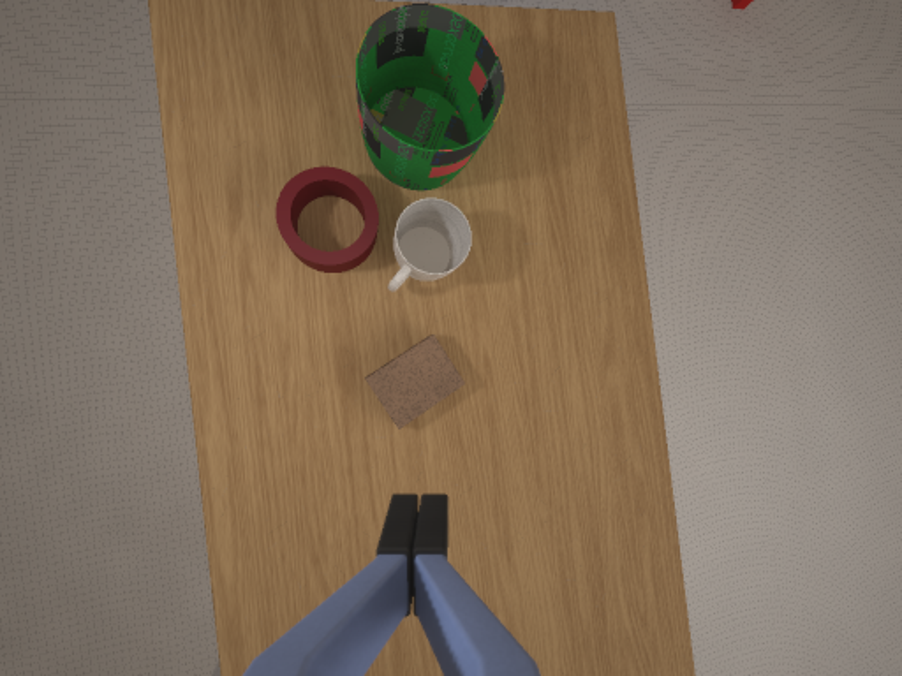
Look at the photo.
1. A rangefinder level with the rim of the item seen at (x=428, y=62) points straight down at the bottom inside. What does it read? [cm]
11.6
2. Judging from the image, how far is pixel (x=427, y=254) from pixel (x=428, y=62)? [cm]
21.2
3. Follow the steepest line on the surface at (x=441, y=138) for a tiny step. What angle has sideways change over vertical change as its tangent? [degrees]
90
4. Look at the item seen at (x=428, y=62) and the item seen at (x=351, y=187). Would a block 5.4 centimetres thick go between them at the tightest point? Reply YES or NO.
NO
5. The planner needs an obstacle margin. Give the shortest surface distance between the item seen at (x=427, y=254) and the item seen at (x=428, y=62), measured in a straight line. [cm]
3.0
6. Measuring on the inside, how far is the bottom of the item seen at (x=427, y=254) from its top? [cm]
7.7
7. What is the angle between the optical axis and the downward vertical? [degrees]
12
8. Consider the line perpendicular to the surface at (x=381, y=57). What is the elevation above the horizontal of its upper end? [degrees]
2
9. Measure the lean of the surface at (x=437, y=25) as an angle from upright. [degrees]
1
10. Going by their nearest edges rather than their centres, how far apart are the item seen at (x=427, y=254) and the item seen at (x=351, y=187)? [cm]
1.9
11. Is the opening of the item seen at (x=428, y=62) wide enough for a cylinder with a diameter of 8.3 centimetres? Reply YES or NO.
YES
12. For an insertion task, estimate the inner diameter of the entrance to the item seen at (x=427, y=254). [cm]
7.7
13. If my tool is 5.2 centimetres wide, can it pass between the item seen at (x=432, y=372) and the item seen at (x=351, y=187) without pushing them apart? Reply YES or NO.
YES
